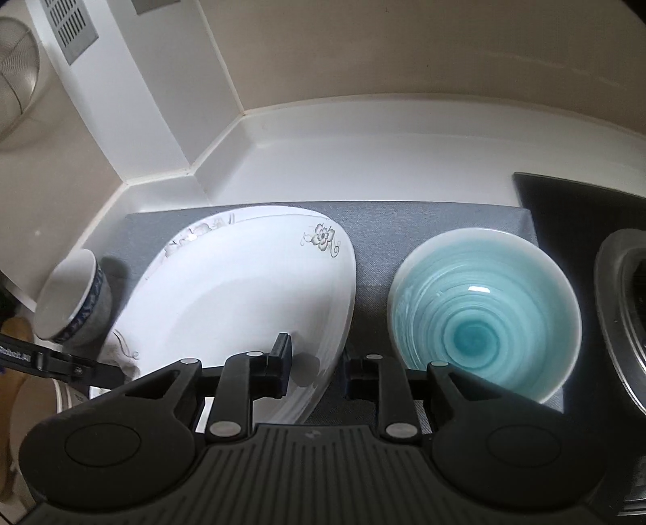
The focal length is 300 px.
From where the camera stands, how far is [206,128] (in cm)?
33.6

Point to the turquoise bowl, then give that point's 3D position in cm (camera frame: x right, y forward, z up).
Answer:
[485, 313], at (11.6, 18.6, -2.9)

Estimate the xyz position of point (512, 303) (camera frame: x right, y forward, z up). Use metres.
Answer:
(0.134, 0.177, -0.022)

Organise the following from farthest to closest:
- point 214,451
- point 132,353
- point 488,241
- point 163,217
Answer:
point 163,217
point 132,353
point 488,241
point 214,451

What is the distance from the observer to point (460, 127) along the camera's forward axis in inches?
12.58

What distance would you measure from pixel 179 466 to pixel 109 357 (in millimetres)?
223

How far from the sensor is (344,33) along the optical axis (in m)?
0.271

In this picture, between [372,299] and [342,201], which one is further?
[342,201]

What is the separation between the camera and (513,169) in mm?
275

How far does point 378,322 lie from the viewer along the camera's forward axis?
0.682 ft

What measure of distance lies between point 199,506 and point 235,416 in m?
0.028

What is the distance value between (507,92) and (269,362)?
15.41 inches

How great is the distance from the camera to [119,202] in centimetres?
35.6

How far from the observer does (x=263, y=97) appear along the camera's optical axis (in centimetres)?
37.3

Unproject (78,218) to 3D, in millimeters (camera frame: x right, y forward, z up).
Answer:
(-326, 303, 72)

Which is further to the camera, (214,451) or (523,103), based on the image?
(523,103)

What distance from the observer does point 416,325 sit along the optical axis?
18.0 cm

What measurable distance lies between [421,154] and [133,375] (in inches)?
14.65
